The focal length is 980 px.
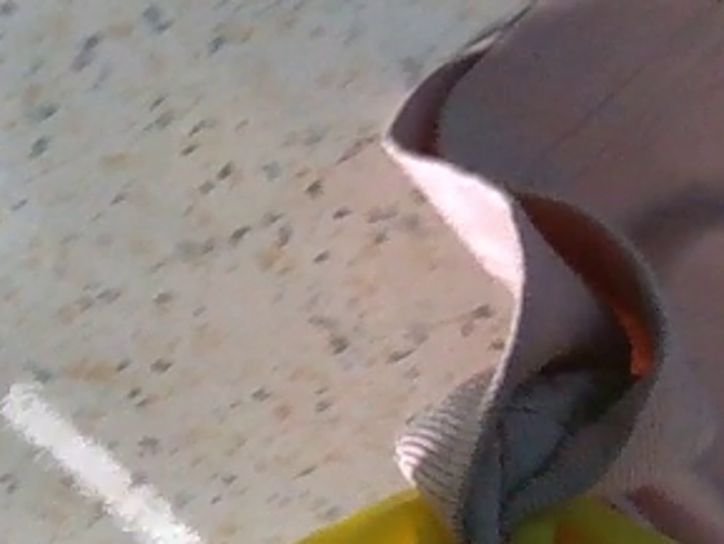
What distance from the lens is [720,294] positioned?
0.171 meters

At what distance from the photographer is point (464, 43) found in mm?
147

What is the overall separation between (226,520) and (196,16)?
8.4 cm

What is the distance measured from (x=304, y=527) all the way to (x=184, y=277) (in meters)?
0.051

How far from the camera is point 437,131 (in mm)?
151

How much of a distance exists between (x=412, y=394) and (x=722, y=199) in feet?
0.209

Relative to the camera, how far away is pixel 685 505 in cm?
18.7

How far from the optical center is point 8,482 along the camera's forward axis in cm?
16.3

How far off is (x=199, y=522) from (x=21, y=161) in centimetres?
6.7

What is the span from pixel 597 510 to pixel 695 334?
9.8 cm

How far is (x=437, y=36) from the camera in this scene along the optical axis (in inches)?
5.74

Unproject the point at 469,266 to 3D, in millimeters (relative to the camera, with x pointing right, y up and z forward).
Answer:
(18, 1, 161)

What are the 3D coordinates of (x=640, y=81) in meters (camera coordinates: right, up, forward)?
(0.045, 0.031, 0.154)

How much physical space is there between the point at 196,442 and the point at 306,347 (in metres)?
0.024

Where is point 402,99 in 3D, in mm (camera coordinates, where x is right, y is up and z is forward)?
(6, 27, 149)

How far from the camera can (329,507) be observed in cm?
17.5

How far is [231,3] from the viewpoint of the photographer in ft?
0.459

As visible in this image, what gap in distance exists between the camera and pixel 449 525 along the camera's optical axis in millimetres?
82
